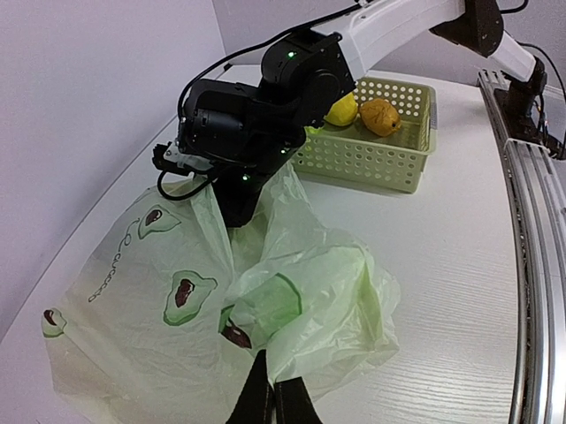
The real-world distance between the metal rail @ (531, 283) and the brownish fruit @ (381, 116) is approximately 34.4 centimetres.
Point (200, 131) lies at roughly 25.2 centimetres from the camera.
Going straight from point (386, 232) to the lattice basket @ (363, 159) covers 10.5 centimetres.
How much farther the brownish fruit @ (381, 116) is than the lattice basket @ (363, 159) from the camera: 6.3 centimetres.
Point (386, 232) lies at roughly 37.6 centimetres from the camera.
